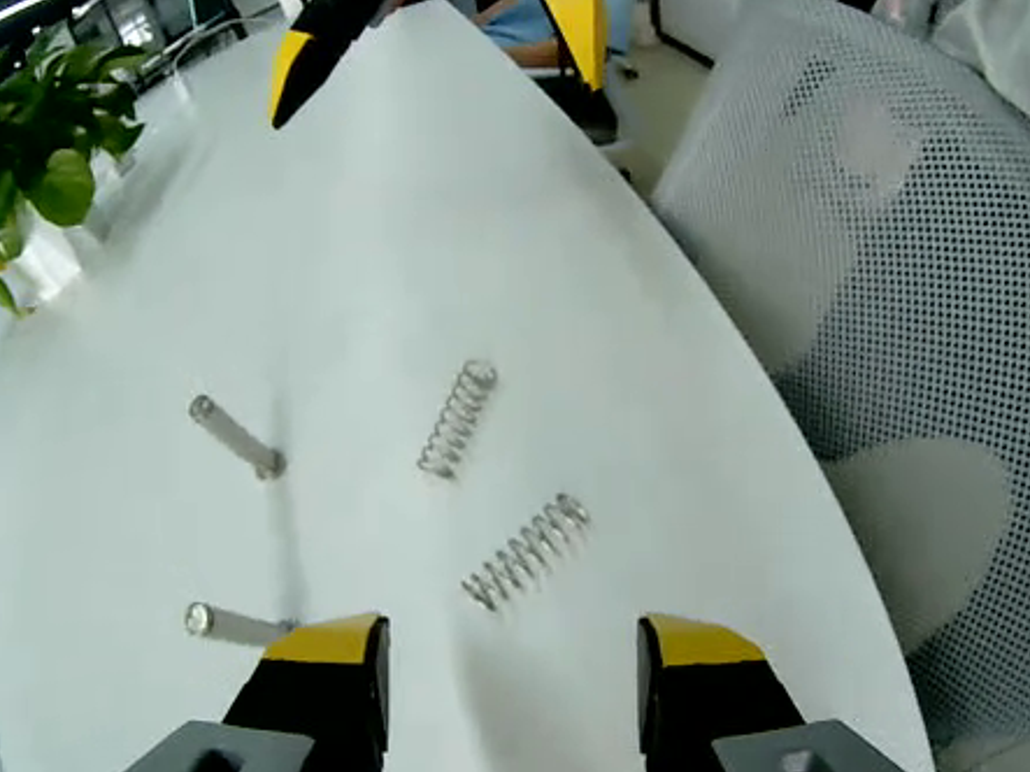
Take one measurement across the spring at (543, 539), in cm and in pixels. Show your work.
True span ≈ 5.4 cm
Edge pixels: (477, 601), (582, 505)
Apparent span = sqrt((582 - 477)^2 + (601 - 505)^2) = 142 px
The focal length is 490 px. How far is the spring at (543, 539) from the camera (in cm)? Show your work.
Distance from the camera = focal length * true span / apparent span = 490 * 5.4 / 142 = 18.6 cm
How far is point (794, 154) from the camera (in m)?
0.18
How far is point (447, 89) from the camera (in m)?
0.42
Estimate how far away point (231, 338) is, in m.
0.27
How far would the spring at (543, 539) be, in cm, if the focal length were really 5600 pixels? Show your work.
Distance from the camera = focal length * true span / apparent span = 5600 * 5.4 / 142 = 213.0 cm
